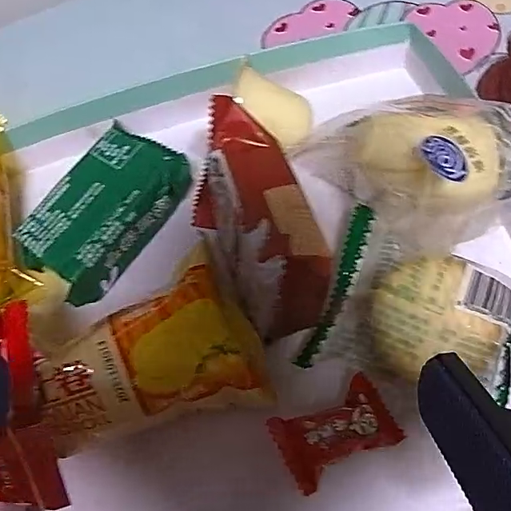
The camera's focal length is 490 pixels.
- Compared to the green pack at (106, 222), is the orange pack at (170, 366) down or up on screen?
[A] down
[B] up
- [A] down
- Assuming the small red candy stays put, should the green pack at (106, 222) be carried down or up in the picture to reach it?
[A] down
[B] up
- [A] down
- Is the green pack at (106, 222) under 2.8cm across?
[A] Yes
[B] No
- [B] No
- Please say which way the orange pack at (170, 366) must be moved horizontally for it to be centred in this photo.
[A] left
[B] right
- [B] right
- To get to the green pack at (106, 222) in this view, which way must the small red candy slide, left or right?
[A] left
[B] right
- [A] left
